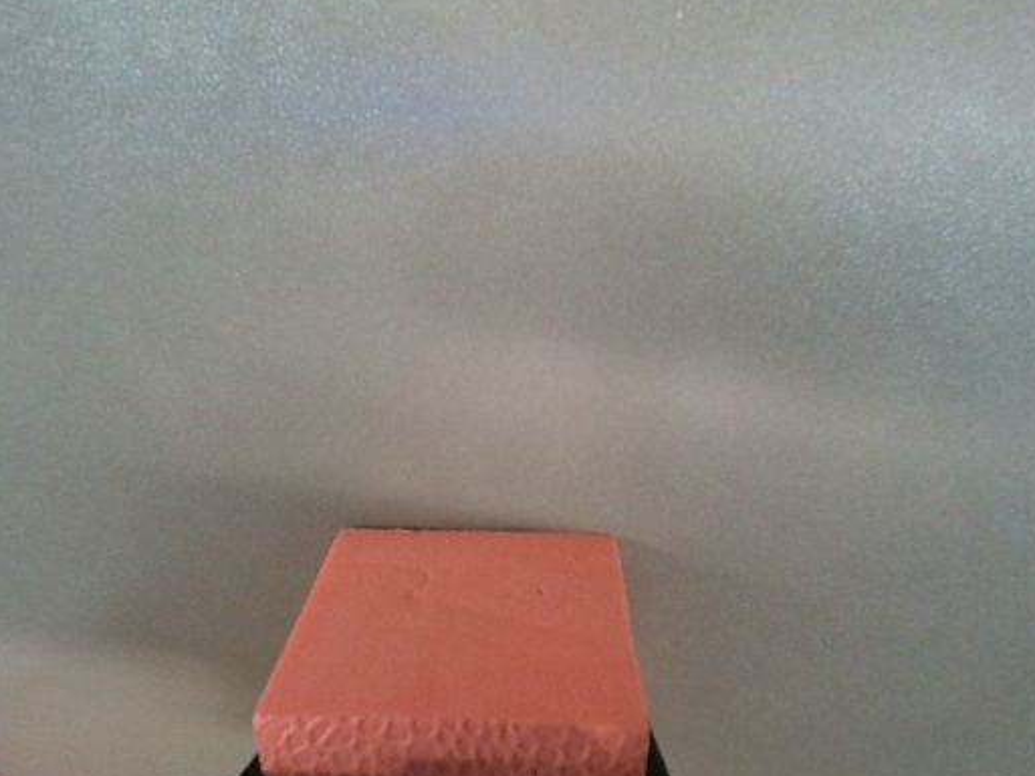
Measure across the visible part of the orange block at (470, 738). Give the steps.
True span ≈ 5.8 cm
Endpoints: (257, 738), (646, 738)
Apparent span = 646 - 257 = 389 px
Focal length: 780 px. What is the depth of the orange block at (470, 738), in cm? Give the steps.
Distance from the camera = focal length · true span / apparent span = 780 · 5.8 / 389 = 11.6 cm
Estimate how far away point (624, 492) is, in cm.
16.5
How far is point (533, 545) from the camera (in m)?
0.163
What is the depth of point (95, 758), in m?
0.202
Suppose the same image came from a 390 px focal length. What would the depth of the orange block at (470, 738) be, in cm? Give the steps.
Distance from the camera = focal length · true span / apparent span = 390 · 5.8 / 389 = 5.8 cm
